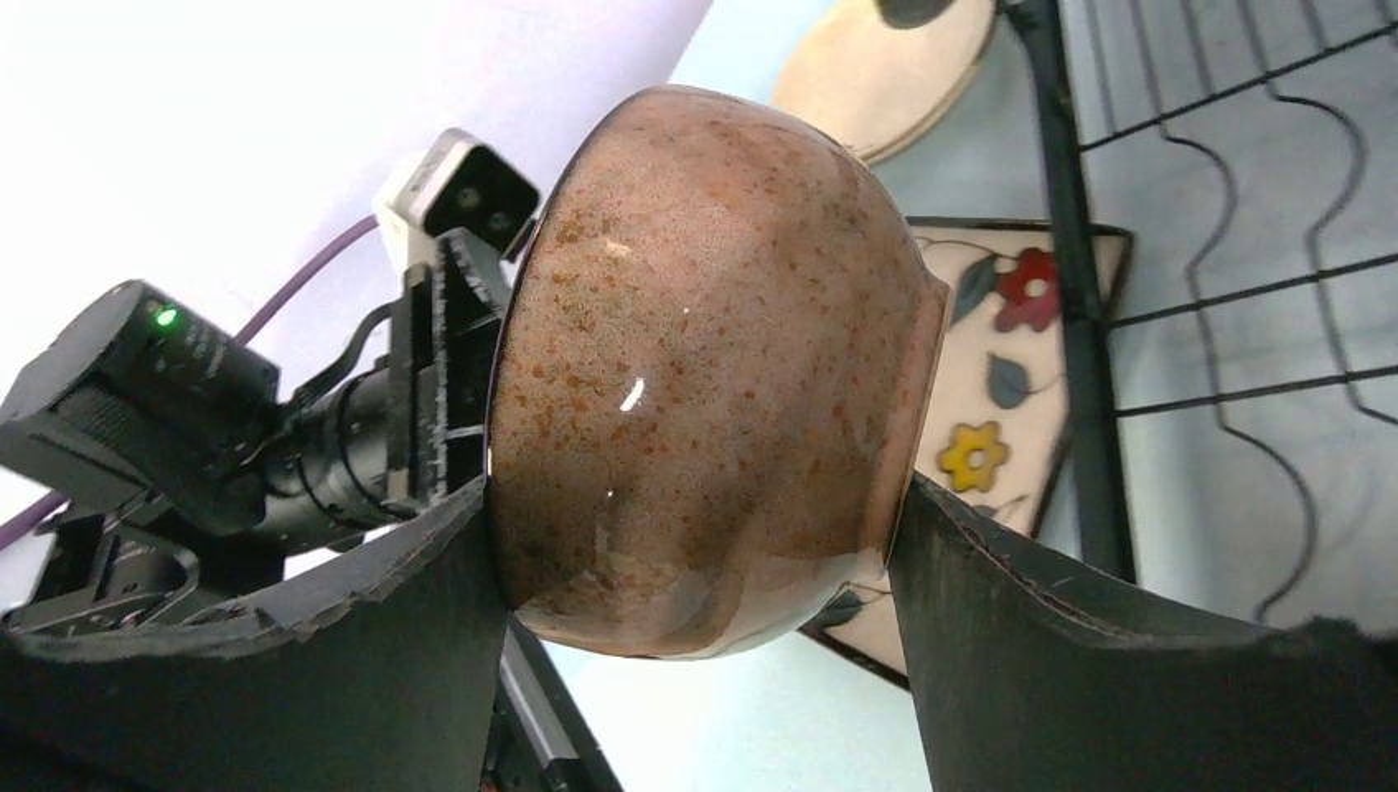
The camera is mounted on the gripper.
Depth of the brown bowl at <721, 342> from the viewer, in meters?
about 0.108 meters
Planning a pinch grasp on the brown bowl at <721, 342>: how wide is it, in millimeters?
about 71 millimeters
